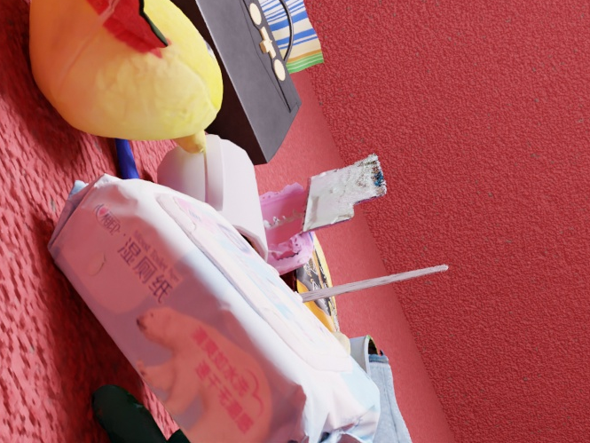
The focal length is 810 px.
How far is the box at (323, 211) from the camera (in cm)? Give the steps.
Opposite edges: (265, 236), (386, 191)
Real size ≈ 12.4 cm
Size in pixels = √((386 - 265)² + (236 - 191)²) = 129 px
Depth = focal length × real size / size in pixels = 810 × 12.4 / 129 = 77.9 cm
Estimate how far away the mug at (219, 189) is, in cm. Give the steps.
Opposite edges: (157, 168), (267, 247)
Real size ≈ 9.7 cm
Size in pixels = √((267 - 157)² + (247 - 168)²) = 135 px
Depth = focal length × real size / size in pixels = 810 × 9.7 / 135 = 58.2 cm
